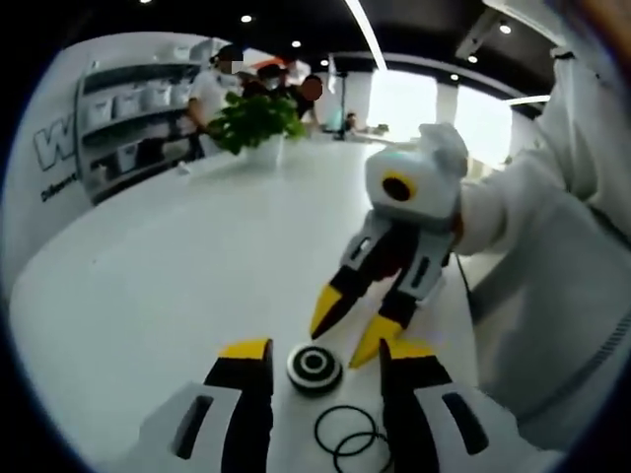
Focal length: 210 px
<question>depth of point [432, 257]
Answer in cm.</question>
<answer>14.5 cm.</answer>
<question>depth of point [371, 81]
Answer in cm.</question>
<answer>382.1 cm.</answer>
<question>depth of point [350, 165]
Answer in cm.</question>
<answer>81.2 cm.</answer>
